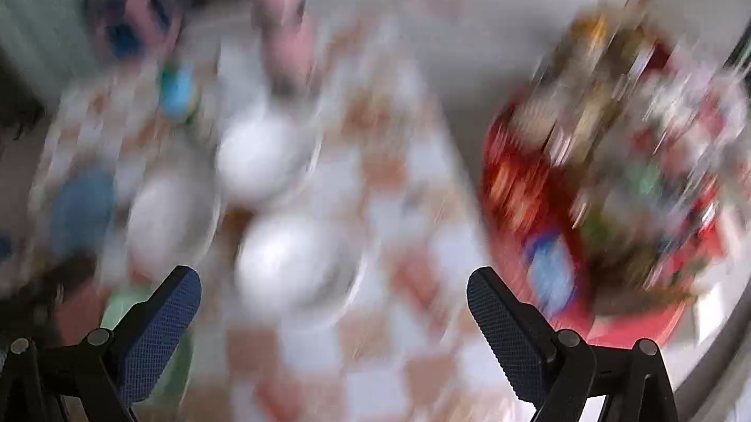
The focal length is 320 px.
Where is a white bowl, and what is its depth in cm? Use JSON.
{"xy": [299, 265], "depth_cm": 36.5}
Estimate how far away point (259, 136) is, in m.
0.431
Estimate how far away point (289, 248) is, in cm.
37.4
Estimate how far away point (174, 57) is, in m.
0.573
